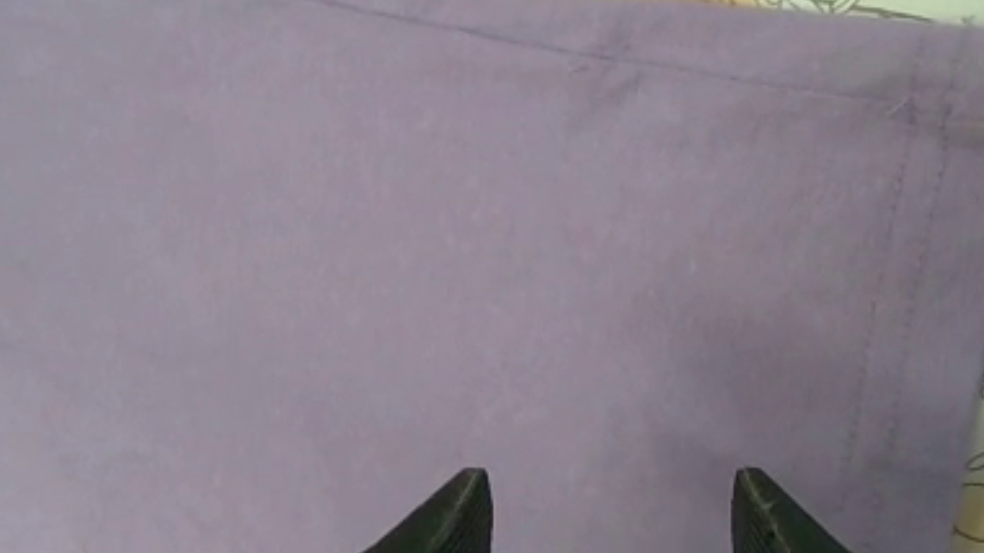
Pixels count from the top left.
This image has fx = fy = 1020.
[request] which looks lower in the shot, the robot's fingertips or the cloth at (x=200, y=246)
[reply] The robot's fingertips
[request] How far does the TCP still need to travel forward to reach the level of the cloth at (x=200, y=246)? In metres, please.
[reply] About 0.100 m
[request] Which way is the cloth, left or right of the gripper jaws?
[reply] Left
